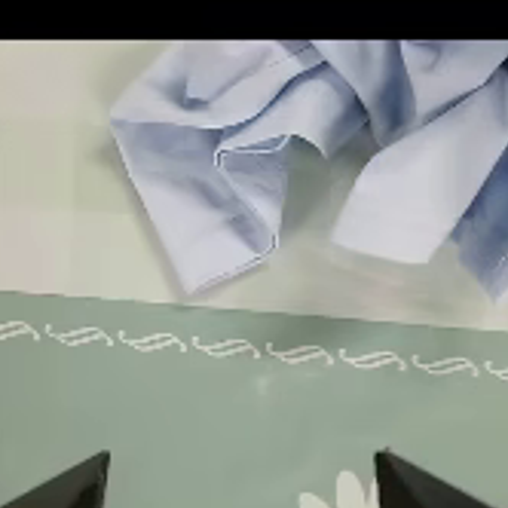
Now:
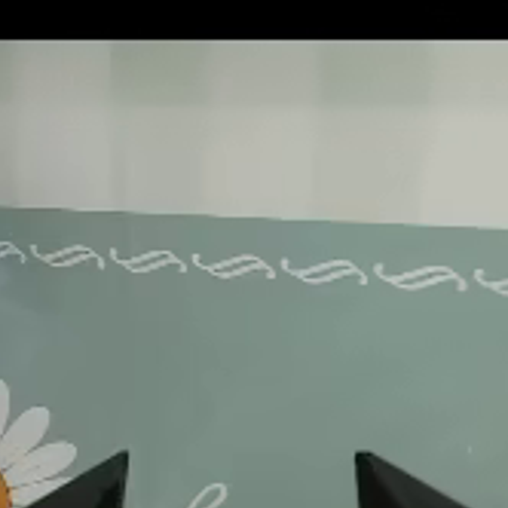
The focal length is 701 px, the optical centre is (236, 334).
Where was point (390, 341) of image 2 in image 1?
[148, 384]
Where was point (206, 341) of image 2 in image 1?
out of view
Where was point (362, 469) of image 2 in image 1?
on the gripper
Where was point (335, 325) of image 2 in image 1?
[105, 372]
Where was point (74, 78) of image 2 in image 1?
out of view
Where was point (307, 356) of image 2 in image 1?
[83, 397]
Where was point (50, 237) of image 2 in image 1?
out of view
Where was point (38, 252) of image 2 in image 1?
out of view
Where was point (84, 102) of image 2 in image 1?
out of view
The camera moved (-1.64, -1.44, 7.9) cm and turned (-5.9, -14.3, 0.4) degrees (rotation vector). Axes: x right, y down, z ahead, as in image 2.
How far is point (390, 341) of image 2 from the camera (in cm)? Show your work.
In image 1: (148, 384)
Lens distortion: small
Without the rotation = (148, 384) rotated by (5.9, 14.3, -0.4) degrees = (324, 311)
Disparity in x = 324 − 390 = -66 px
Pixels from centre = 324 − 236 = 88 px
Depth = (focal length × move right − pixels from centre × move ahead) ÷ disparity = (701 × (-1.64) − 88 × 7.9) ÷ (-66) = (-1149.64 − 695.2) ÷ (-66) = -1844.84 ÷ (-66) = 28.0 cm
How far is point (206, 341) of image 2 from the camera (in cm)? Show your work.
In image 1: out of view, so can't triangulate
Estimated depth ≈ 29.9 cm
